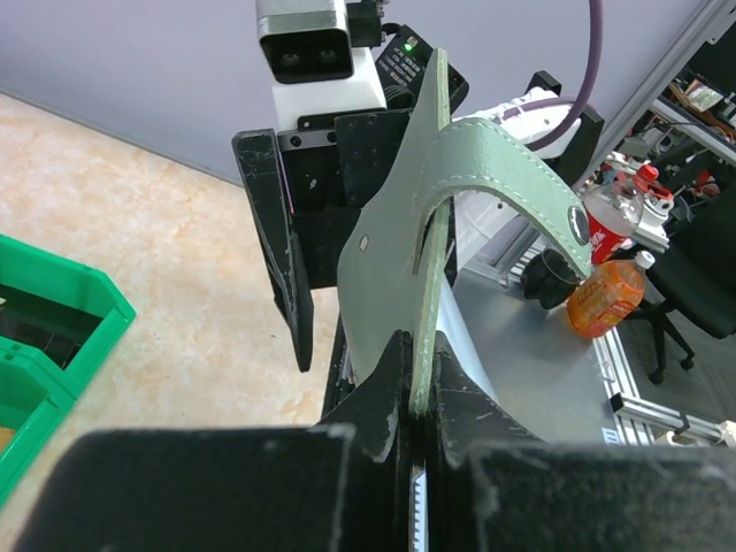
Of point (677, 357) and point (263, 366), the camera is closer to point (263, 366).
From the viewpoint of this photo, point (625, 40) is 27.3 in away.
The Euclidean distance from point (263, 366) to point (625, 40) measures 27.2 in.
